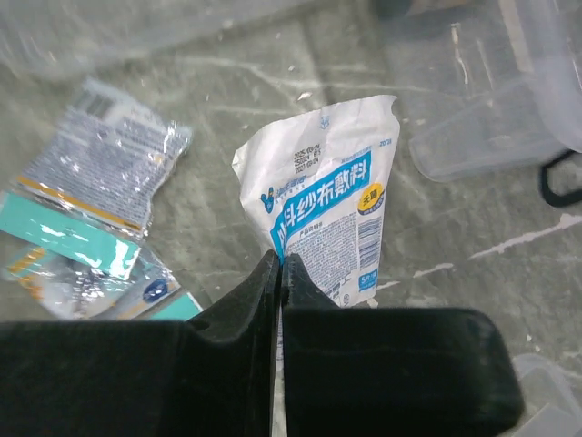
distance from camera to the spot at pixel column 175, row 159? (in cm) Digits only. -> 20.4
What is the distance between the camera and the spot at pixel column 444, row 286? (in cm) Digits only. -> 24.6
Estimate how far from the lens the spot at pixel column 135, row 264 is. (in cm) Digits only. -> 19.5
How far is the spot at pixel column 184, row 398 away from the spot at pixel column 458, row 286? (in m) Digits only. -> 0.249
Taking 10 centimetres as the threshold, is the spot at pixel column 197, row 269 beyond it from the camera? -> Yes
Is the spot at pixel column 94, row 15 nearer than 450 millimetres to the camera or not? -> Yes
